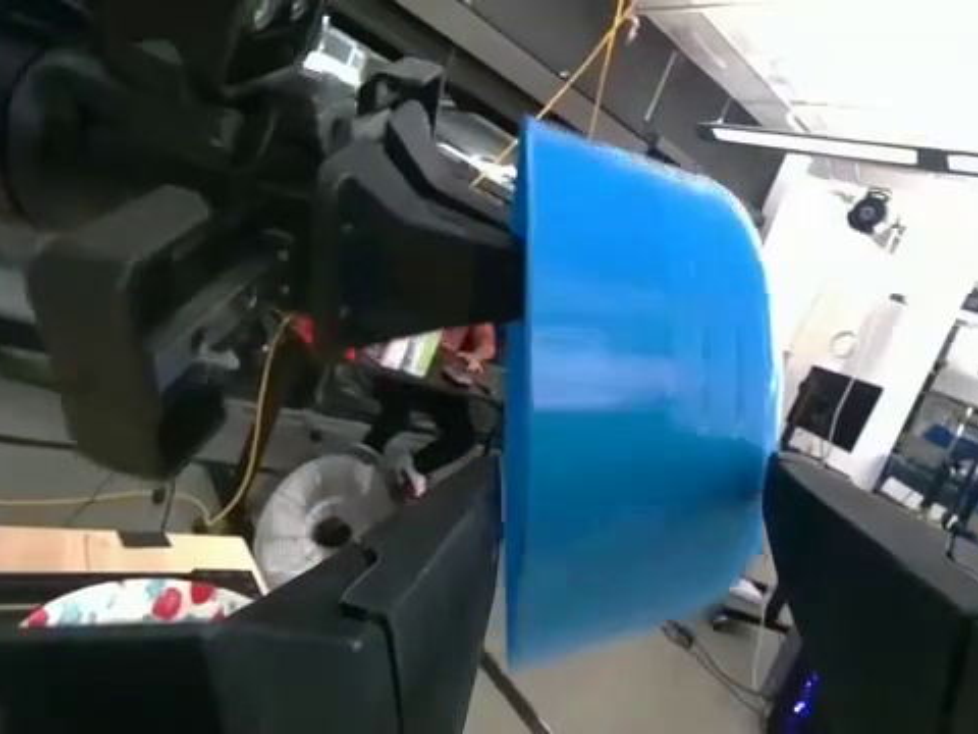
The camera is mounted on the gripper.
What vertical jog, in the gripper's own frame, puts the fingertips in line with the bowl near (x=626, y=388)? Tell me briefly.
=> 0.018 meters up in the wrist view.
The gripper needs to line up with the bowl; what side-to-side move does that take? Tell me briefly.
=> From here, 0.003 meters left.
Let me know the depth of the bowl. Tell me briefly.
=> It's about 0.100 meters away.
